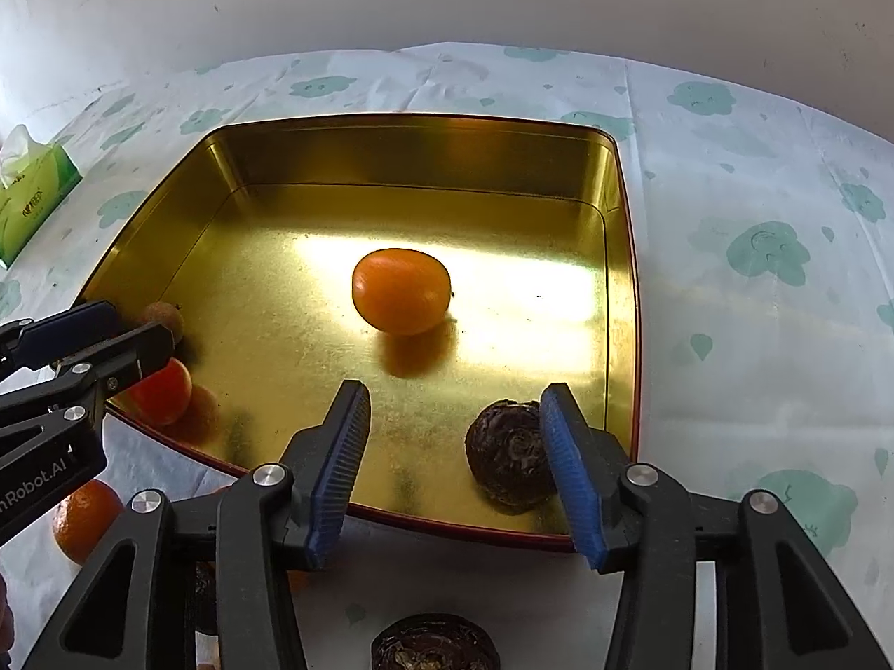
estimated width of the orange (meters)	0.041
depth of the orange (meters)	0.164
